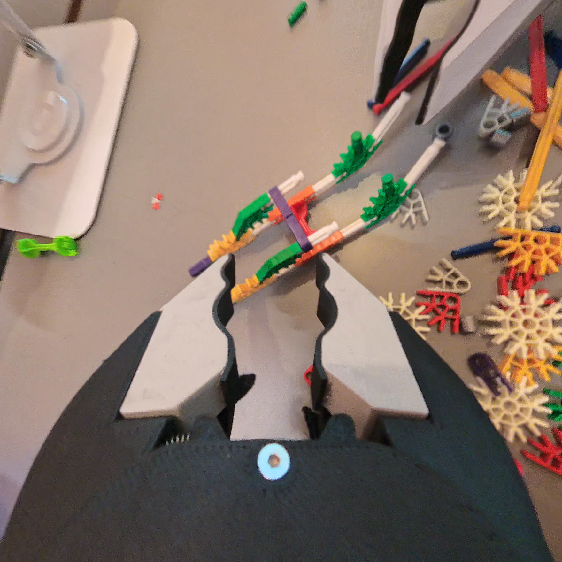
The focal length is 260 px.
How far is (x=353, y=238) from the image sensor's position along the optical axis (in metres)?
0.184

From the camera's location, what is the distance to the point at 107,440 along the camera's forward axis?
0.055m

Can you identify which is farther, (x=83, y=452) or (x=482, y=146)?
(x=482, y=146)

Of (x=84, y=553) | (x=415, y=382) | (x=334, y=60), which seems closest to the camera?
(x=84, y=553)

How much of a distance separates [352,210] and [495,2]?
4.21 inches

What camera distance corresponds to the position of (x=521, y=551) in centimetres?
4.2

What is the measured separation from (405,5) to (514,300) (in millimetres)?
156

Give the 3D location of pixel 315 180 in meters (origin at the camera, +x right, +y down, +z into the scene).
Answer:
(0.025, -0.075, 0.195)

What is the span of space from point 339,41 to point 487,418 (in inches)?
10.23

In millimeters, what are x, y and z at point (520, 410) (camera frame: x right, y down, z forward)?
(137, 74, 150)

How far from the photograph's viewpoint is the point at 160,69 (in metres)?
0.242

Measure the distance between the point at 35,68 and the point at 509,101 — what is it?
438 mm

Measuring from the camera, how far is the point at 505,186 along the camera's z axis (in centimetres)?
16.1

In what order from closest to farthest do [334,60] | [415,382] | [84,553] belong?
1. [84,553]
2. [415,382]
3. [334,60]

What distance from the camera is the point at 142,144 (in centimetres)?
23.8

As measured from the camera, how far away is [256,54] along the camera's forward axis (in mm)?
219

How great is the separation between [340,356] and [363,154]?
0.143 meters

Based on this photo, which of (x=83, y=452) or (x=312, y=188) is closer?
(x=83, y=452)

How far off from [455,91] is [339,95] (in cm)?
10.3

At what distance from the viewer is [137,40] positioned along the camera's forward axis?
0.828ft

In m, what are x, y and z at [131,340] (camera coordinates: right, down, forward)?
(-0.047, 0.019, 0.080)

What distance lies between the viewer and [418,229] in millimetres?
174

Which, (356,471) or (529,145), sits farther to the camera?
(529,145)
